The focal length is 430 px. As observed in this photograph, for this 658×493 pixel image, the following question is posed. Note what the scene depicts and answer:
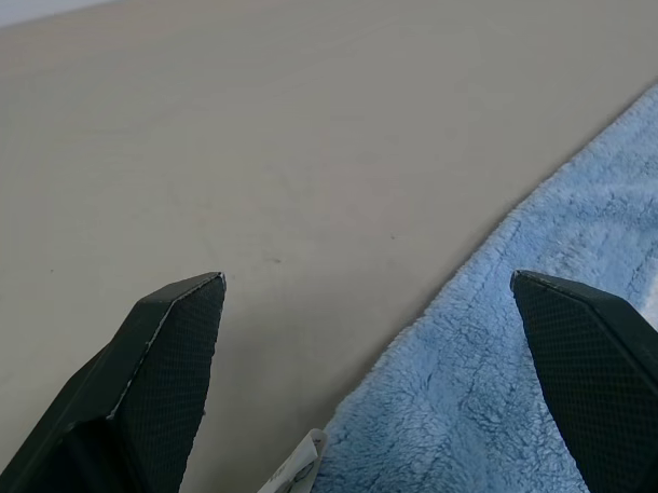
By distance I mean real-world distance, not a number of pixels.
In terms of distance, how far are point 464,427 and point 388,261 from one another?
0.074 metres

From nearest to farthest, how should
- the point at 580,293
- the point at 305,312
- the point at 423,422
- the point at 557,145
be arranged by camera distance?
the point at 580,293, the point at 423,422, the point at 305,312, the point at 557,145

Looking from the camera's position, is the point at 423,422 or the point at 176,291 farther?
the point at 423,422

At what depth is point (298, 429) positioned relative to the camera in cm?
12.9

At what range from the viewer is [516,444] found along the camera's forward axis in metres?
0.113

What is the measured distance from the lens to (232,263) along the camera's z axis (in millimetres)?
182

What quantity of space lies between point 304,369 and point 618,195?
0.149m

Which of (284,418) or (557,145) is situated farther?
(557,145)

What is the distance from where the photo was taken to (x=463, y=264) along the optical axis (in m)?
0.168

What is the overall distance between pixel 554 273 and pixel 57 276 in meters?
0.205

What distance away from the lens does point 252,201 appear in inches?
8.34

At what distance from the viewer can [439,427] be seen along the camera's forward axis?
115 millimetres

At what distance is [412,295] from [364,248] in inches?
1.23

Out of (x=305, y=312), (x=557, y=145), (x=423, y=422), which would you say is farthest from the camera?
(x=557, y=145)

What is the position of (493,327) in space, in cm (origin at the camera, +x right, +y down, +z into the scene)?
(5.4, 2.7, 13.9)

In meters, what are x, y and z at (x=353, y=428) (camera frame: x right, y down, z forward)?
(0.007, 0.050, 0.116)

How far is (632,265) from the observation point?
5.97 inches

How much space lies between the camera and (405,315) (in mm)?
155

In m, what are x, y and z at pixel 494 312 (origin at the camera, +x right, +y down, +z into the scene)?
(0.056, 0.022, 0.143)

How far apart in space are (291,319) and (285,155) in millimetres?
109

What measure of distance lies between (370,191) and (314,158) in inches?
1.67

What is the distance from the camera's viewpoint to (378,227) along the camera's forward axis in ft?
0.621
